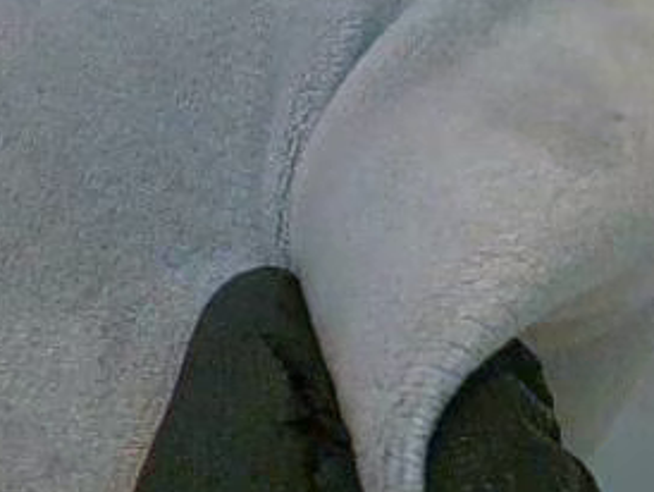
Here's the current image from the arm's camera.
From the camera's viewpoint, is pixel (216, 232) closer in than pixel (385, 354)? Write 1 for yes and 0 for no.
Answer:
0
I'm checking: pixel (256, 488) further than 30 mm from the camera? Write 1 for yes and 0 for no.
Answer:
1
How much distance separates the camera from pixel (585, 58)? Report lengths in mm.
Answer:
109 mm
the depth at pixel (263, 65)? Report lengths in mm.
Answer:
108 mm
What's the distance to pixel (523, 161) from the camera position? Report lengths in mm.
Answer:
91 mm
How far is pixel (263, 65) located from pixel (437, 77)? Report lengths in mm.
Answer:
20 mm
